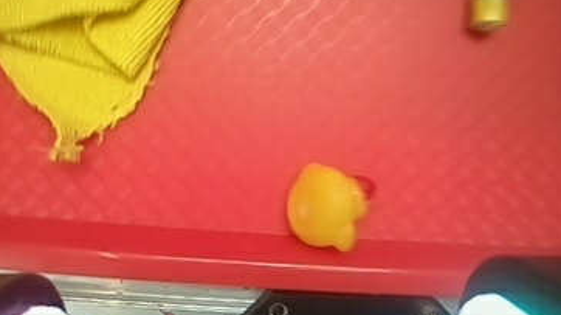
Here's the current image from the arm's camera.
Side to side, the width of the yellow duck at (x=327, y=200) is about 1.1 inches.
